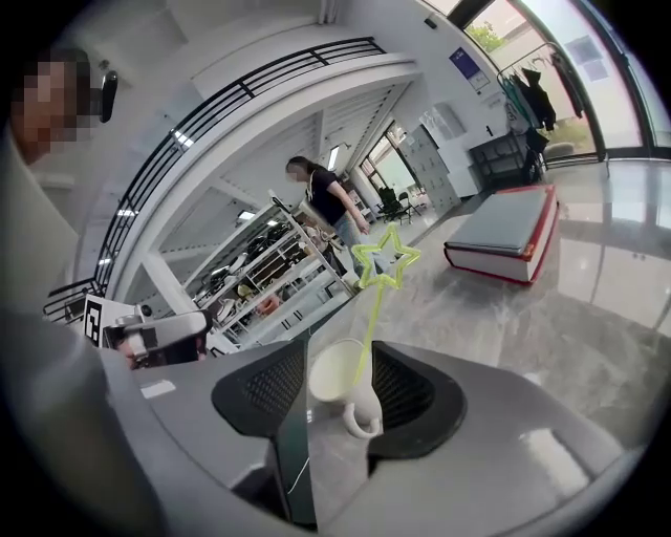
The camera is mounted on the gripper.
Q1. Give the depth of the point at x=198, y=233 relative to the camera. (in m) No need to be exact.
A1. It's 2.78m away.

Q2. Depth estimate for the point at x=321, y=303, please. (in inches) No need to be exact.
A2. 127in.

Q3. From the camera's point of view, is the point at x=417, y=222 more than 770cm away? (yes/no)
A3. No

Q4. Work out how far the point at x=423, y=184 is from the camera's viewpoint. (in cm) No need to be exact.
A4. Depth: 321cm.

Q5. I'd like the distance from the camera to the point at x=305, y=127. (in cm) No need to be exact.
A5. I'd estimate 226cm.

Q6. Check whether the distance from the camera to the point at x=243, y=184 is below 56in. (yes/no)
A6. No

